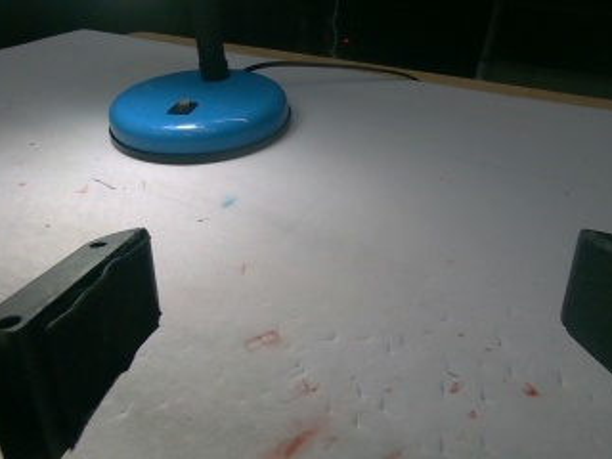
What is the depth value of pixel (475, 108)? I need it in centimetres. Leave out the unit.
36.1
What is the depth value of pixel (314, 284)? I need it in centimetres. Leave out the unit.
19.3
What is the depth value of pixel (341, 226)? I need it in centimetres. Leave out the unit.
22.7
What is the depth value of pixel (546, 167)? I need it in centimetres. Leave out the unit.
27.6
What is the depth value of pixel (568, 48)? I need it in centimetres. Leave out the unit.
113.2
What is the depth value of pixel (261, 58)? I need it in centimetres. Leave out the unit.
48.6
